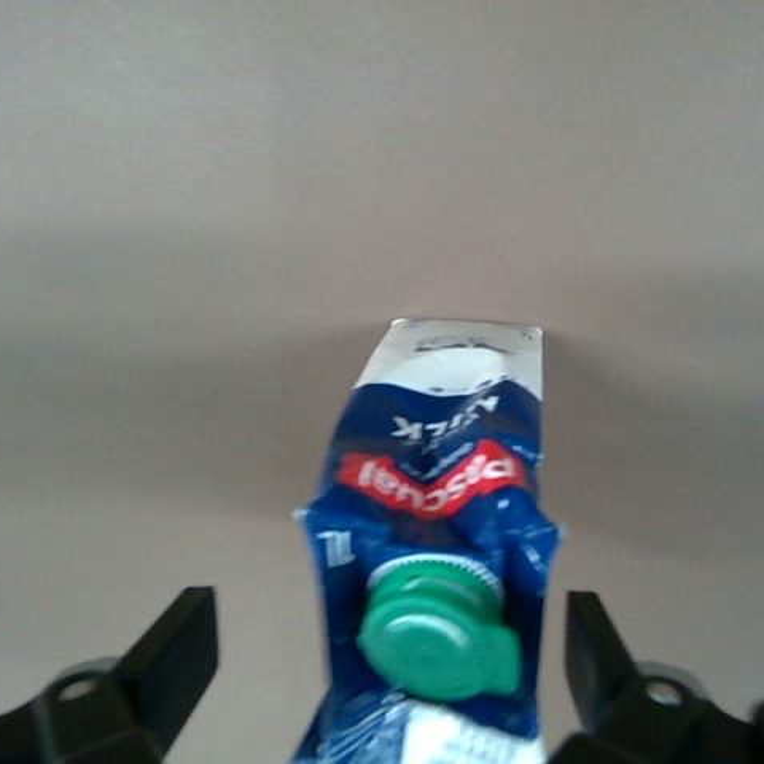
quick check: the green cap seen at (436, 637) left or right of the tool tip Right
